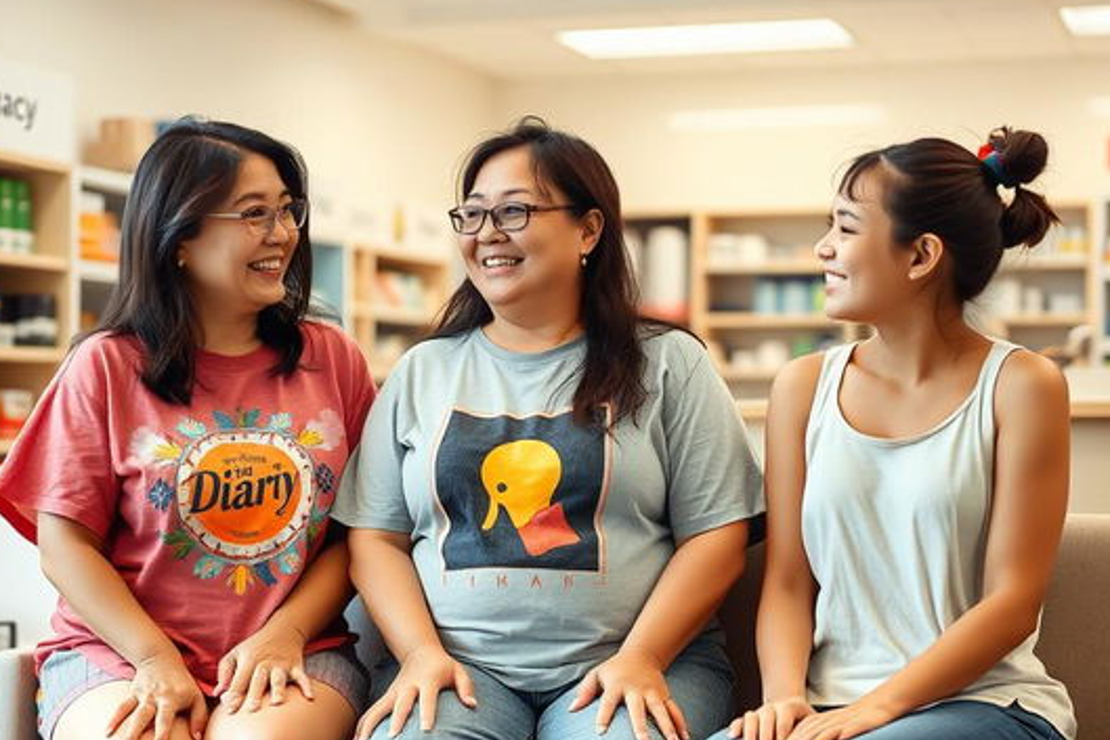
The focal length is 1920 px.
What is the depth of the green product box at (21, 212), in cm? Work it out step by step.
Edge pixels: (20, 180), (23, 253)
Real span ≈ 18.9 cm
Span in pixels = sqrt((23 - 20)^2 + (253 - 180)^2) = 73 px
Distance = focal length * real span / span in pixels = 1920 * 18.9 / 73 = 497.1 cm
